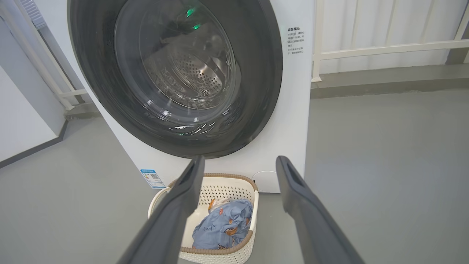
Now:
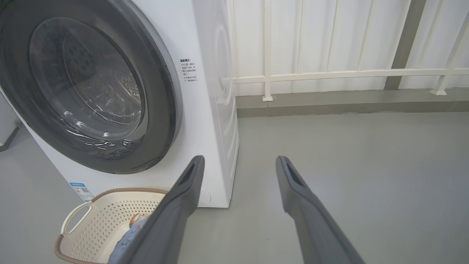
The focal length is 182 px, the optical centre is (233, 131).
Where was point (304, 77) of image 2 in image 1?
[359, 53]
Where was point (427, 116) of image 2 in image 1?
out of view
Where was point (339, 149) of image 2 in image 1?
[409, 131]
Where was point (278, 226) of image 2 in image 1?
[363, 211]
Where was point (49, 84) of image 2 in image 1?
[127, 67]
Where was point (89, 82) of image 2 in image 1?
[169, 63]
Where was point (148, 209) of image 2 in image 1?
[224, 194]
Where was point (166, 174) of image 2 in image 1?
[243, 159]
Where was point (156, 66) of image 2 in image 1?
[271, 36]
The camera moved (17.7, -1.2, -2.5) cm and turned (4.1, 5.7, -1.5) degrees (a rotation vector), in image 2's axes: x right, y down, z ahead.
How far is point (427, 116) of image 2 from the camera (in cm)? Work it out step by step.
Same point in image 1: out of view, so can't triangulate
Depth ≈ 100.3 cm
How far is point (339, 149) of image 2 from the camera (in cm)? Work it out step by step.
Same point in image 1: (409, 131)
Lens distortion: too large to triangulate
Depth ≈ 84.0 cm
